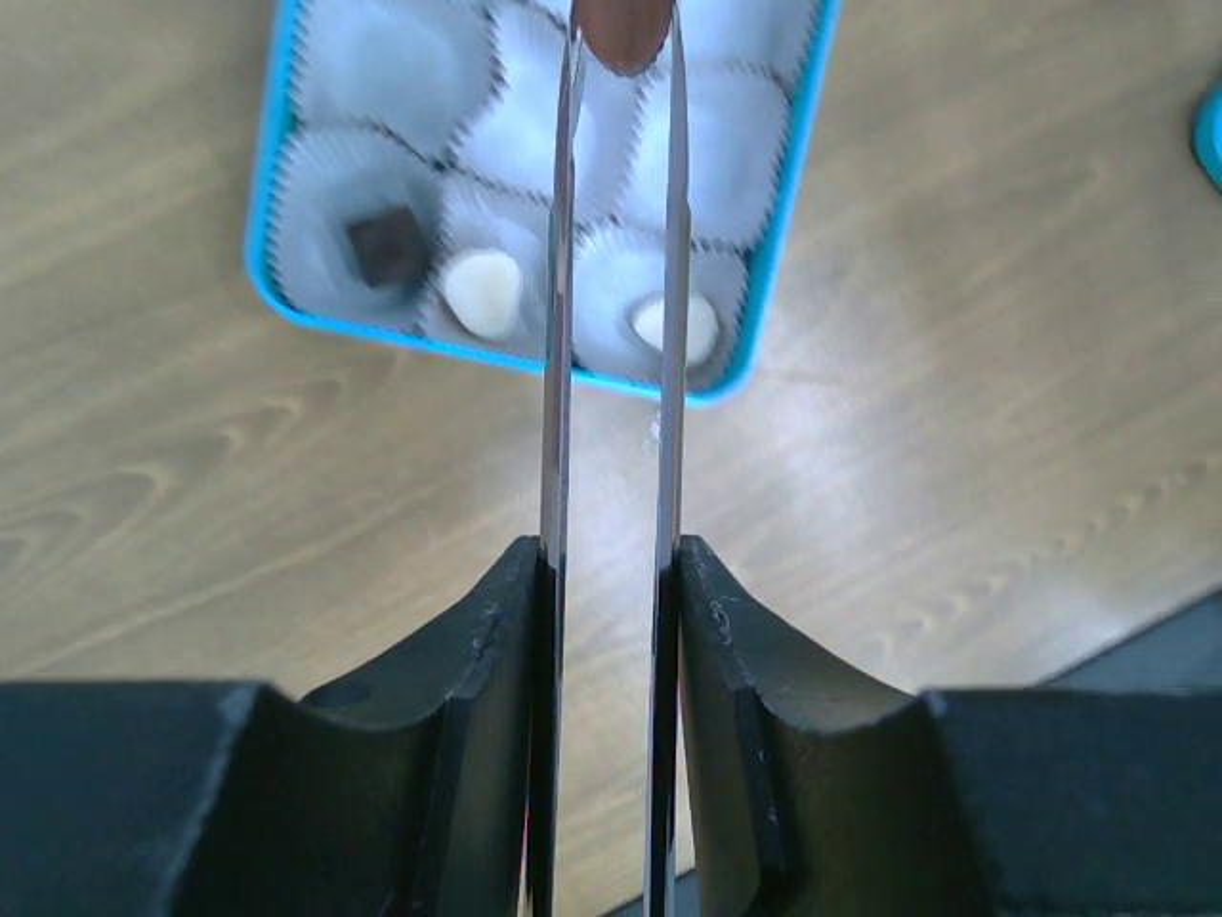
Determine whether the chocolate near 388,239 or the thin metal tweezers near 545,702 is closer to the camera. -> the thin metal tweezers
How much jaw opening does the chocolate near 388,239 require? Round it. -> ~1 inch
